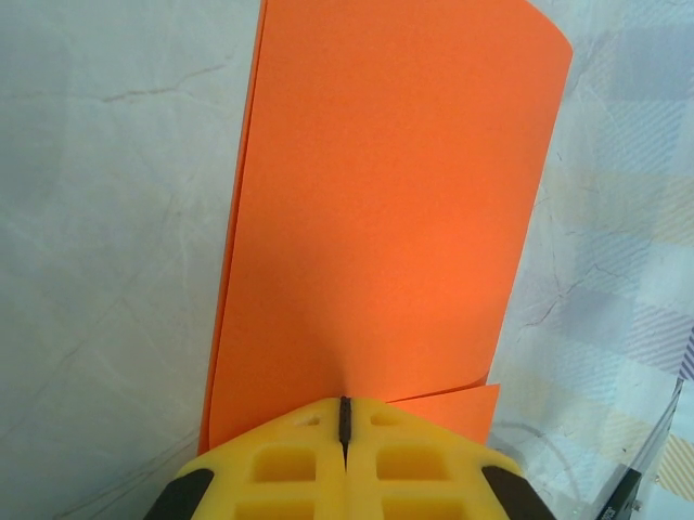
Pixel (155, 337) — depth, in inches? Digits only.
2.5
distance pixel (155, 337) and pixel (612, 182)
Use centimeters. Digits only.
19.3
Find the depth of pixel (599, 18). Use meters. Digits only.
0.135
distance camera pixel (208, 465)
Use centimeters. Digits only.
6.5
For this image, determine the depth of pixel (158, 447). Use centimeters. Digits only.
6.7
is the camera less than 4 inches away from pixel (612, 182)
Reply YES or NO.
NO
